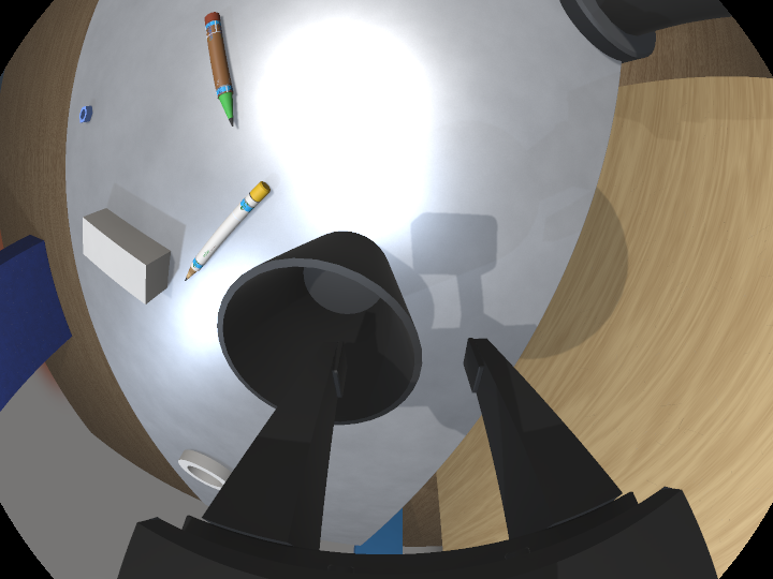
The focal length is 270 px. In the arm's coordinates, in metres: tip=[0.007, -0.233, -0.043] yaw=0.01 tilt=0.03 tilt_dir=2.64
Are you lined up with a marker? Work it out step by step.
Marker: at (219, 63)
Spot straight below the gripper: (405, 334)
Offset right in the image ≈ -0.112 m
Offset up in the image ≈ 0.163 m
Image right, in the arm's axes = (cos(yaw), sin(yaw)) = (cos(0.01), sin(0.01)) = (1.000, 0.010)
Image up, in the arm's axes = (-sin(yaw), cos(yaw)) = (-0.010, 1.000)
Move = offset right × image right + offset up × image up = -0.112 × (1.000, 0.010) + 0.163 × (-0.010, 1.000) = (-0.114, 0.162) m
Target = tip + move = (0.007, -0.233) + (-0.114, 0.162) = (-0.107, -0.071) m
Length of the move = √((-0.114)² + 0.162²) = 0.198 m
Lined up (within 0.02 m)? 0.198 ≥ 0.02, so no
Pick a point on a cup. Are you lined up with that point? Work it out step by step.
Cup: at (319, 312)
Spot straight below the gripper: (405, 334)
Offset right in the image ≈ -0.057 m
Offset up in the image ≈ -0.014 m (measured parallel to the ground, though from here the point appears above the landing spot)
Image right, in the arm's axes = (cos(yaw), sin(yaw)) = (cos(0.01), sin(0.01)) = (1.000, 0.010)
Image up, in the arm's axes = (-sin(yaw), cos(yaw)) = (-0.010, 1.000)
Move = offset right × image right + offset up × image up = -0.057 × (1.000, 0.010) + (-0.014) × (-0.010, 1.000) = (-0.057, -0.015) m
Target = tip + move = (0.007, -0.233) + (-0.057, -0.015) = (-0.050, -0.248) m
Length of the move = √((-0.057)² + (-0.015)²) = 0.059 m
Lined up (within 0.02 m)? 0.059 ≥ 0.02, so no
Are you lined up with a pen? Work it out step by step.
Pen: at (229, 226)
Spot straight below the gripper: (405, 334)
Offset right in the image ≈ -0.115 m
Offset up in the image ≈ 0.050 m
Image right, in the arm's axes = (cos(yaw), sin(yaw)) = (cos(0.01), sin(0.01)) = (1.000, 0.010)
Image up, in the arm's axes = (-sin(yaw), cos(yaw)) = (-0.010, 1.000)
Move = offset right × image right + offset up × image up = -0.115 × (1.000, 0.010) + 0.050 × (-0.010, 1.000) = (-0.116, 0.049) m
Target = tip + move = (0.007, -0.233) + (-0.116, 0.049) = (-0.109, -0.184) m
Length of the move = √((-0.116)² + 0.049²) = 0.126 m
Lined up (within 0.02 m)? 0.126 ≥ 0.02, so no
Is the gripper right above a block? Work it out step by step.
Block: at (126, 254)
Spot straight below the gripper: (405, 334)
Offset right in the image ≈ -0.214 m
Offset up in the image ≈ 0.046 m
Image right, in the arm's axes = (cos(yaw), sin(yaw)) = (cos(0.01), sin(0.01)) = (1.000, 0.010)
Image up, in the arm's axes = (-sin(yaw), cos(yaw)) = (-0.010, 1.000)
Move = offset right × image right + offset up × image up = -0.214 × (1.000, 0.010) + 0.046 × (-0.010, 1.000) = (-0.214, 0.044) m
Target = tip + move = (0.007, -0.233) + (-0.214, 0.044) = (-0.207, -0.189) m
Length of the move = √((-0.214)² + 0.044²) = 0.218 m
Lined up (within 0.02 m)? 0.218 ≥ 0.02, so no
